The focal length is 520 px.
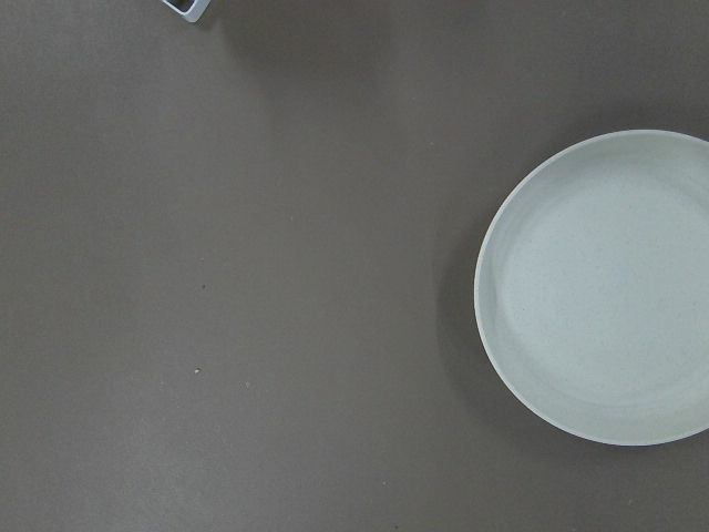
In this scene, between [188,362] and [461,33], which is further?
[188,362]

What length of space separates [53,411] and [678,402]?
0.440 m

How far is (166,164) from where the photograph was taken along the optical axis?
0.358 m

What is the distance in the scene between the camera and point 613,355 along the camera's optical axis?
0.347m

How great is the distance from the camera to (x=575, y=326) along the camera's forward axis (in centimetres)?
34.7

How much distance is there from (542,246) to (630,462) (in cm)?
16.2

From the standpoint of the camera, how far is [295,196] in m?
0.354

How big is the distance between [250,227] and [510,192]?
0.178m

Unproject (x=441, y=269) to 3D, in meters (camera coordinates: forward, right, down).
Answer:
(0.352, 0.059, 0.001)

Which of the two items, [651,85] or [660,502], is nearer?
[651,85]

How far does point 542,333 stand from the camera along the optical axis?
34.9 centimetres

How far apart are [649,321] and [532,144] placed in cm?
14.2

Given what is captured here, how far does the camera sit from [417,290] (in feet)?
1.161

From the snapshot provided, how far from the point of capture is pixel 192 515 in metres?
0.380

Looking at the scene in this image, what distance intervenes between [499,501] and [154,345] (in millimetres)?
268

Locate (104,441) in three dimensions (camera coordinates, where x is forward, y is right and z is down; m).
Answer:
(0.380, -0.185, 0.127)

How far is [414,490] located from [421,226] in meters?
0.186

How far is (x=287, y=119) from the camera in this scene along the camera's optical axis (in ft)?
1.146

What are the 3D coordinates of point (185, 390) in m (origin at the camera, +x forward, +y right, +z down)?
(0.371, -0.122, 0.088)

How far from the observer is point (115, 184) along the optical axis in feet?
1.188
